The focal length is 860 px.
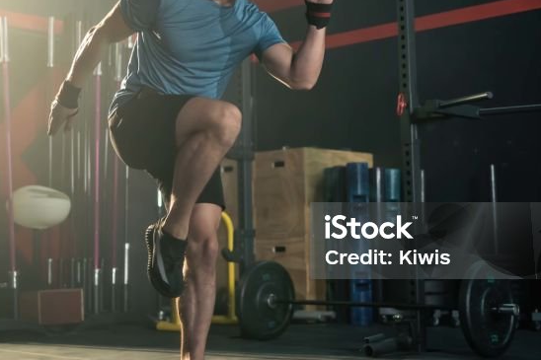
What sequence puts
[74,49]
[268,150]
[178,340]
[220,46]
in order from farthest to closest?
[268,150] > [74,49] > [178,340] > [220,46]

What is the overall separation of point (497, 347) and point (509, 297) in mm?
258

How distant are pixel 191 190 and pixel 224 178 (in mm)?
4186

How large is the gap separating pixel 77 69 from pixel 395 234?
155 inches

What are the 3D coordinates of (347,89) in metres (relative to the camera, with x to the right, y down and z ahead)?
(0.62, -0.74, 7.03)

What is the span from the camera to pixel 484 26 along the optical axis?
6213 millimetres

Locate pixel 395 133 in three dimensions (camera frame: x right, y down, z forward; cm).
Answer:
(97, -36, 676)

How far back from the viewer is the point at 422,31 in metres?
6.55

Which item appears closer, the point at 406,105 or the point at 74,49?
the point at 406,105

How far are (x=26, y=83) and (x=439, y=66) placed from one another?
3.02m

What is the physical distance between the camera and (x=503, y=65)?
20.0 feet

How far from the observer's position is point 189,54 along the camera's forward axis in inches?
98.3

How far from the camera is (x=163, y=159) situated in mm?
2483

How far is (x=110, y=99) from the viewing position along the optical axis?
605 cm

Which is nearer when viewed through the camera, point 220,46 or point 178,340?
point 220,46

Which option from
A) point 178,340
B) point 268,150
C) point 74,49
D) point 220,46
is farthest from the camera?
point 268,150

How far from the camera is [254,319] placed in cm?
463

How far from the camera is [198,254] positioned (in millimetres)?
2548

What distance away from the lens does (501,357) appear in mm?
3928

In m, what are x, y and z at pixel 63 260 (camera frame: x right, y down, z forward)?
(-1.39, 0.55, 5.75)

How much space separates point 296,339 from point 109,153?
208 cm

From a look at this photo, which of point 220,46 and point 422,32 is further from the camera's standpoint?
point 422,32

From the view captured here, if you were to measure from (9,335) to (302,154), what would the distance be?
2.42 m
